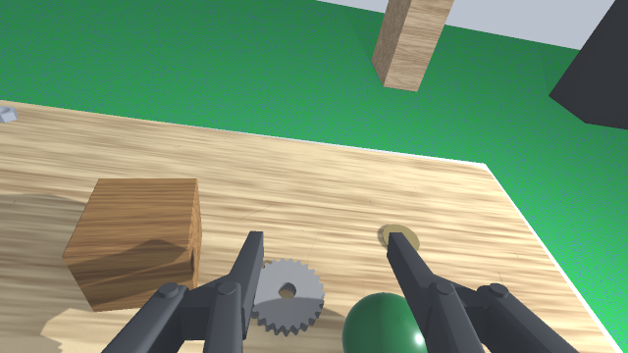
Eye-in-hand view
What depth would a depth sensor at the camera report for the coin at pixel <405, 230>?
21.6 cm
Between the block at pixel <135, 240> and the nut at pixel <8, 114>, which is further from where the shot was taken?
the nut
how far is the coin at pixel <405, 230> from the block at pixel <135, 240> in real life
16.4 cm
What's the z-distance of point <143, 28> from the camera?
223.3 cm
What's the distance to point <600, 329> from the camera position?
18.4 cm
